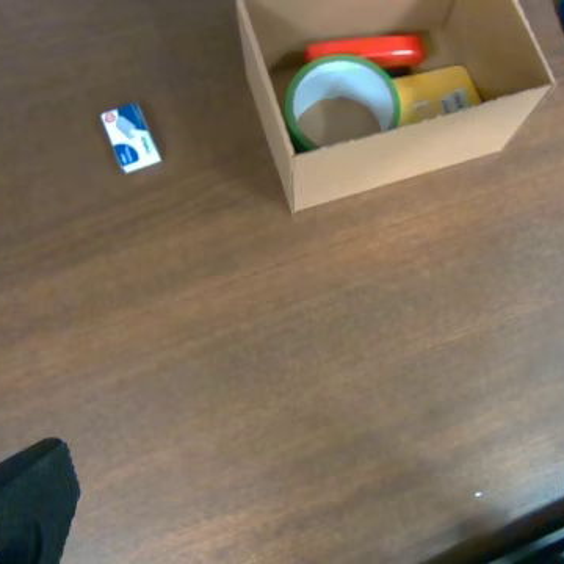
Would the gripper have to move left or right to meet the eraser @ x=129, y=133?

left

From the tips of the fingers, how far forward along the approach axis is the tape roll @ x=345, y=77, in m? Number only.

0.373

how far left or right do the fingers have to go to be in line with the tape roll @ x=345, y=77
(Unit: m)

right 0.012

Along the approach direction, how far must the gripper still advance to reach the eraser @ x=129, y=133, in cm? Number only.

35.2

